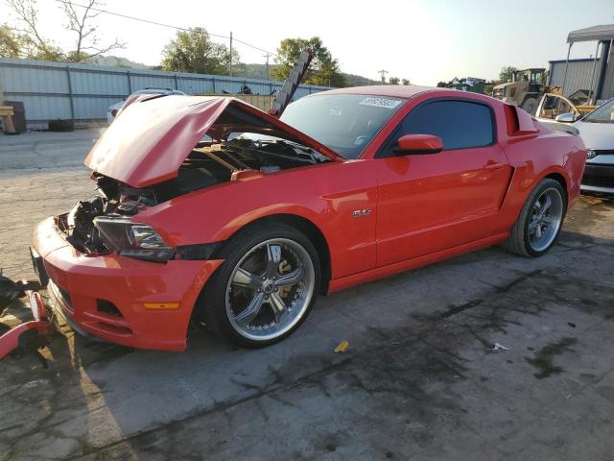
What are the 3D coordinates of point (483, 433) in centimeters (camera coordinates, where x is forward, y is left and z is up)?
(215, -80, -92)

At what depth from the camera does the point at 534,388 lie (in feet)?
8.19

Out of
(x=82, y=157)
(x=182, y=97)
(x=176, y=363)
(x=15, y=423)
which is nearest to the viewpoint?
(x=15, y=423)

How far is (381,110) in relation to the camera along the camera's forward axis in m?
3.43

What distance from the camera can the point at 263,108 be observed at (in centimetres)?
1803

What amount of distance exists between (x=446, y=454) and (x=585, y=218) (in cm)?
522

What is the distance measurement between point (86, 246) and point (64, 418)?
0.91m

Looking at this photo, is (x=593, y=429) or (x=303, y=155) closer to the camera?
(x=593, y=429)

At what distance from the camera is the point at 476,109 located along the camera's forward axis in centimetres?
392

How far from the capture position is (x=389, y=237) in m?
3.24

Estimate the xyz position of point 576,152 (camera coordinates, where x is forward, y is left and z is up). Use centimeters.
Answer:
(468, -265, 77)

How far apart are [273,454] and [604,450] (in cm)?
143

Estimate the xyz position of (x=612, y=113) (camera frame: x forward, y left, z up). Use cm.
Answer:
(746, -481, 184)

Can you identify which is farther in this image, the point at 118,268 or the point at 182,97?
the point at 182,97

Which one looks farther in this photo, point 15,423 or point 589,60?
point 589,60

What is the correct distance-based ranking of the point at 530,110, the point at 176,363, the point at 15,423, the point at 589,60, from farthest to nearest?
the point at 589,60
the point at 530,110
the point at 176,363
the point at 15,423

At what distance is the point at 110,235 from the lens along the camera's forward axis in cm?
251

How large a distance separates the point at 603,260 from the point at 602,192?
2514 millimetres

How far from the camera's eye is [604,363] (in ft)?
8.99

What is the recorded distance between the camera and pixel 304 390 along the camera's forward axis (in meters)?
2.44

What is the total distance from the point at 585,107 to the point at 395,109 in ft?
35.6

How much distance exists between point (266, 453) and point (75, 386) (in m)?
1.12

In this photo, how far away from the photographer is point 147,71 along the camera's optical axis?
22188mm
